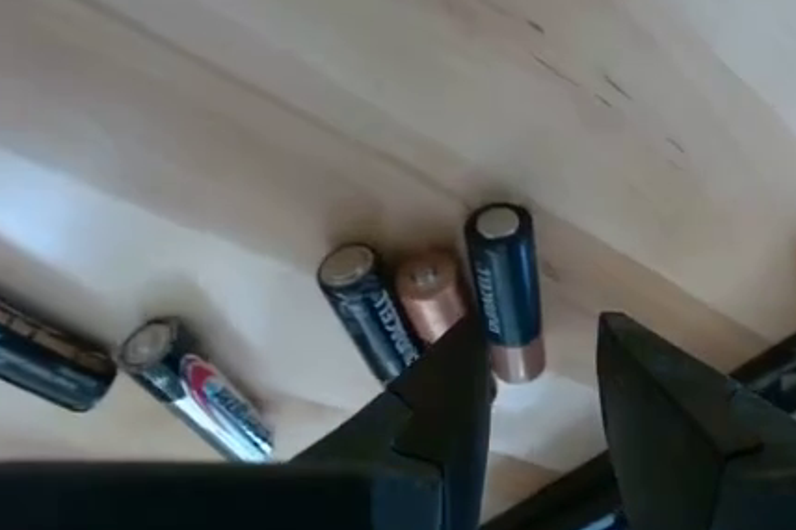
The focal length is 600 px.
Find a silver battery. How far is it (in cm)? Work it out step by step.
Location: (159, 356)
Opposite edges: (180, 417), (222, 375)
Size in pixels = √((222 − 180)² + (417 − 375)²) = 59 px
Actual size ≈ 1.3 cm
Distance = focal length × actual size / size in pixels = 600 × 1.3 / 59 = 13.2 cm
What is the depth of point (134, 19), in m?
0.09
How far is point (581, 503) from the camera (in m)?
0.21
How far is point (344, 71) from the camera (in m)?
0.10
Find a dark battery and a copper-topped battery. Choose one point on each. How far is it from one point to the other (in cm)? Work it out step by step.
Dark battery: at (356, 289), depth ≈ 12.3 cm
Copper-topped battery: at (426, 278), depth ≈ 12.7 cm
Gap in the image plane ≈ 1.4 cm
Depth gap = 12.7 − 12.3 = 0.4 cm
Total distance = √(gap in the image plane² + depth gap²) = √(1.4² + 0.4²) = 1.5 cm
